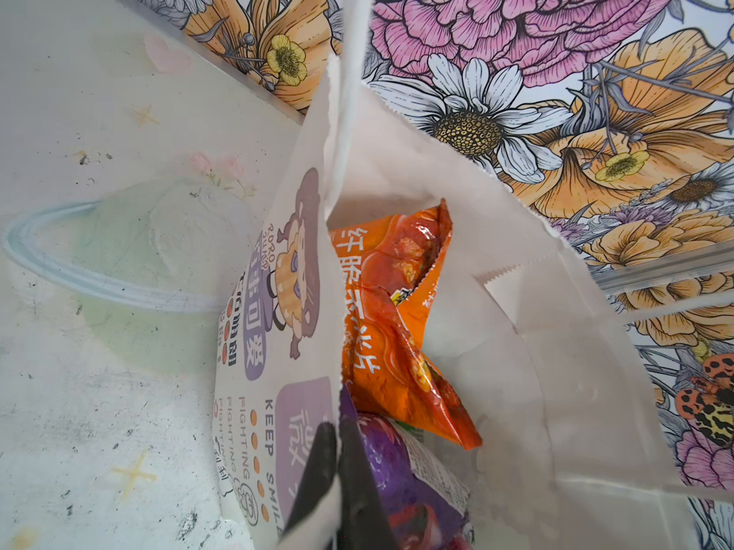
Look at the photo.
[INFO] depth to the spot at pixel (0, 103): 23.6cm.
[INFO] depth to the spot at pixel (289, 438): 12.4cm.
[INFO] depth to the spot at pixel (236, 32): 39.0cm.
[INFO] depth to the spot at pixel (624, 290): 78.9cm.
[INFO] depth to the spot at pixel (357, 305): 15.9cm.
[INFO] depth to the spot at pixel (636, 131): 47.6cm.
